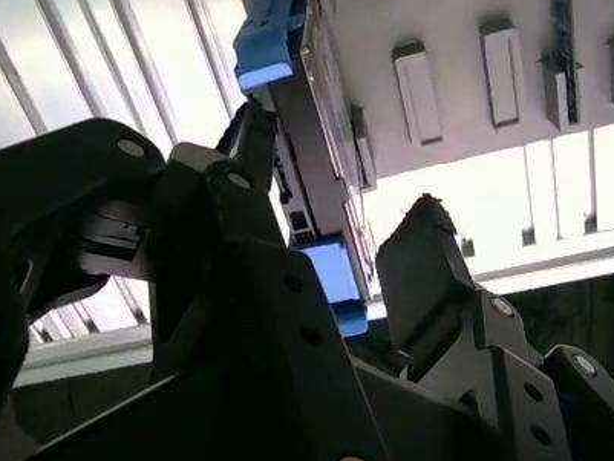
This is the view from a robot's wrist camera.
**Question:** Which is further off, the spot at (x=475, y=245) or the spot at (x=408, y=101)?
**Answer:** the spot at (x=475, y=245)

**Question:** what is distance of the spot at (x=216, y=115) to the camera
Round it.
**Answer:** 36 cm

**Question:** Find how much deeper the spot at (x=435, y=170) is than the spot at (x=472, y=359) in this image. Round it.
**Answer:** 27 cm

